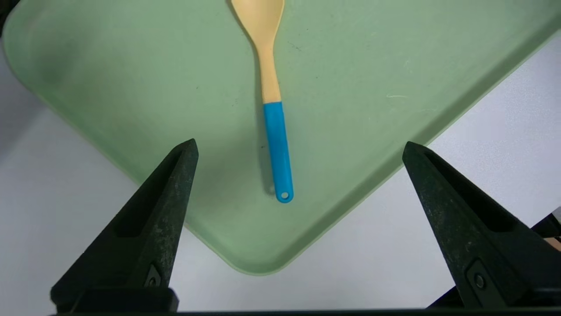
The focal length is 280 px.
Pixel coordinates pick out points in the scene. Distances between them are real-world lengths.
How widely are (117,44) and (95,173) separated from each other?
10.2cm

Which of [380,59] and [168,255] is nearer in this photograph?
[168,255]

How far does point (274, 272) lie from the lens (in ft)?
0.803

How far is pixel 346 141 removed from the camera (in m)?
0.232

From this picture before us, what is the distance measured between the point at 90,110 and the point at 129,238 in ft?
0.612

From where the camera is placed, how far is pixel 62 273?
0.246 m

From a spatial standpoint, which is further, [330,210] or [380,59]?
[330,210]

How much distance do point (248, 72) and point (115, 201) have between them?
15.3 centimetres

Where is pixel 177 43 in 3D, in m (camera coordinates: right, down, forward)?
(-0.076, -0.086, 0.207)

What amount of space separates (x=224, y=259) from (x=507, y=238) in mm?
205

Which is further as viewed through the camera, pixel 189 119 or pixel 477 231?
pixel 189 119

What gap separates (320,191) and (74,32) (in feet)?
0.726

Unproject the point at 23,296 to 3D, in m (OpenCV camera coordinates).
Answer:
(-0.228, 0.121, 0.249)

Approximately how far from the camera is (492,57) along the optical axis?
0.223 m

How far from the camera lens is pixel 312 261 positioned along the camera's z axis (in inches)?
10.08

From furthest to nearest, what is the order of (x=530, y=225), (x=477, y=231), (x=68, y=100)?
(x=530, y=225)
(x=68, y=100)
(x=477, y=231)

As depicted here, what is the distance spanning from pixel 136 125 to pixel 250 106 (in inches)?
3.54

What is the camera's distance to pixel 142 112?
8.56 inches

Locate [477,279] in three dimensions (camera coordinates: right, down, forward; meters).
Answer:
(0.056, 0.034, 0.079)

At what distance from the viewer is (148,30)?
0.671 ft

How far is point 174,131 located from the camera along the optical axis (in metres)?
0.222

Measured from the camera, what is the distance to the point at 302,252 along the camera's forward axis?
9.52 inches

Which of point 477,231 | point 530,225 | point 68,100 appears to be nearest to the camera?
point 477,231
